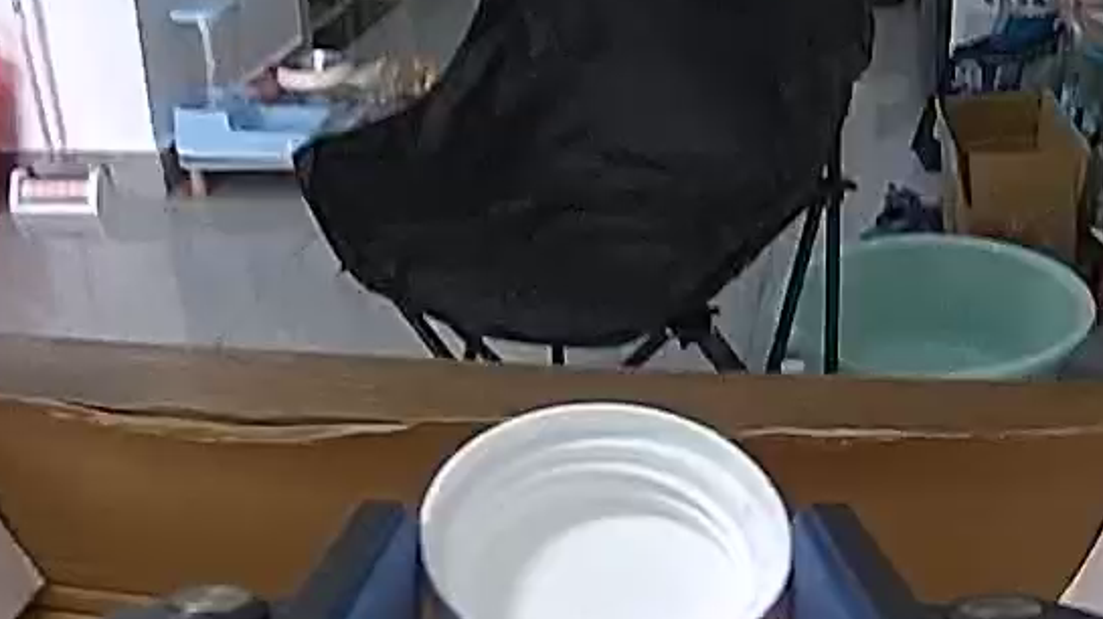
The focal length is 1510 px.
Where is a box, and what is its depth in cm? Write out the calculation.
Pixel: (1023, 160)
Opposite edges: (952, 179), (1085, 179)
Apparent span = 1085 - 952 = 133 px
True span ≈ 19.9 cm
Distance = focal length × true span / apparent span = 1510 × 19.9 / 133 = 225.9 cm
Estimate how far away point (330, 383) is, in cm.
53.2
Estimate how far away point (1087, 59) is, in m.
2.333
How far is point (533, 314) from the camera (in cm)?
145.4
